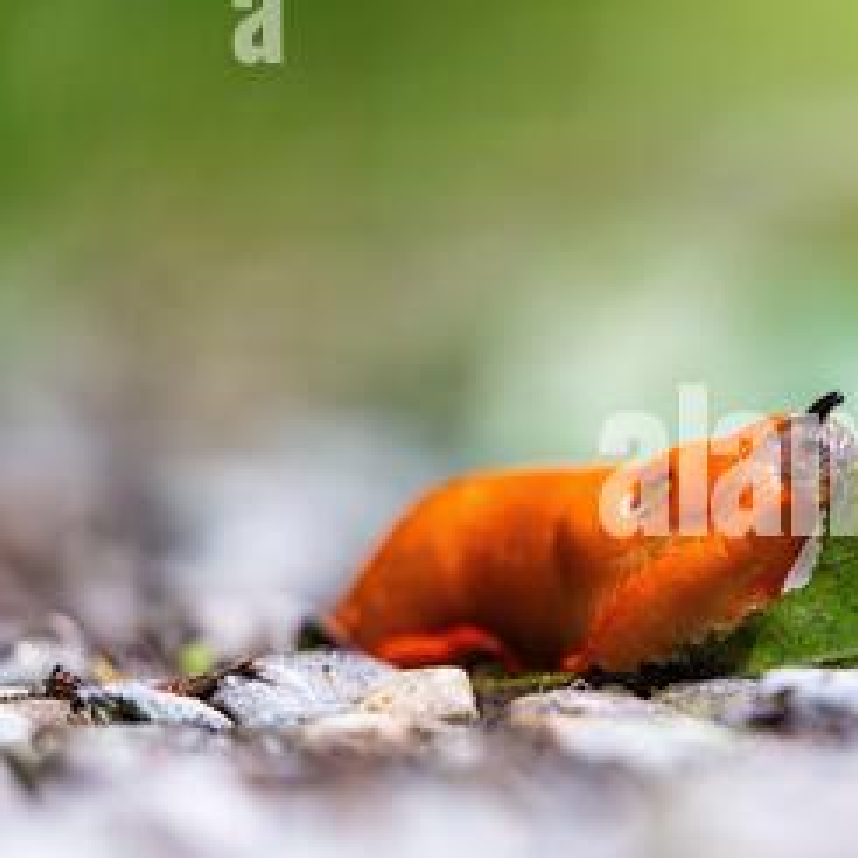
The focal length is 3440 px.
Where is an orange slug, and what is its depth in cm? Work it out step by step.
Location: (586, 565)
Opposite edges: (327, 621), (821, 488)
Apparent size = sqrt((821 - 327)**2 + (621 - 488)**2) = 512 px
Real size ~ 6.2 cm
Distance from the camera = focal length * real size / apparent size = 3440 * 6.2 / 512 = 41.7 cm
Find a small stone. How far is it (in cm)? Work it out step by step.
Location: (618, 730)
Opposite edges: (509, 716), (730, 747)
Apparent size = sqrt((730 - 509)**2 + (747 - 716)**2) = 223 px
Real size ~ 2.3 cm
Distance from the camera = focal length * real size / apparent size = 3440 * 2.3 / 223 = 35.5 cm
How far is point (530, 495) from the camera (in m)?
0.428
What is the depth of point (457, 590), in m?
0.436
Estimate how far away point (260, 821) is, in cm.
32.5
